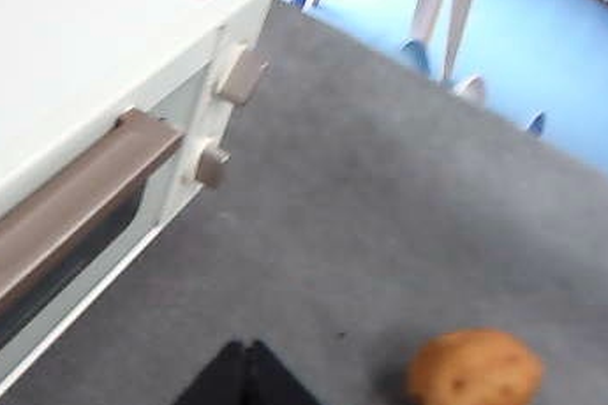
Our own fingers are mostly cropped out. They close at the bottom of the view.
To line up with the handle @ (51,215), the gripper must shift left.
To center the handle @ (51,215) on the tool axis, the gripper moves 7.4 centimeters to the left and 3.8 centimeters down.
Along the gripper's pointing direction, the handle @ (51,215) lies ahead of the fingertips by 17.8 centimeters.
